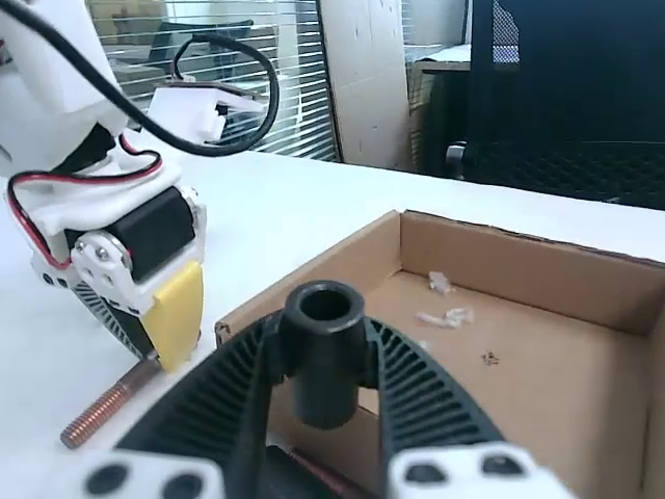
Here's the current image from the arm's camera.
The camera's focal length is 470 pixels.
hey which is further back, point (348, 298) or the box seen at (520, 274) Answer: box seen at (520, 274)
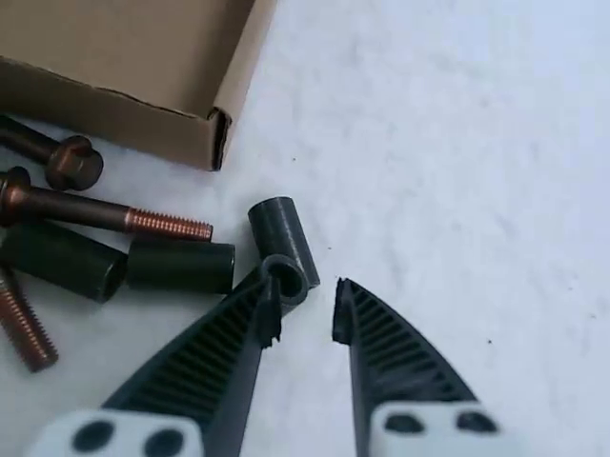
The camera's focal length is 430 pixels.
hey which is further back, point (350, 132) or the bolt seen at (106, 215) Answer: point (350, 132)
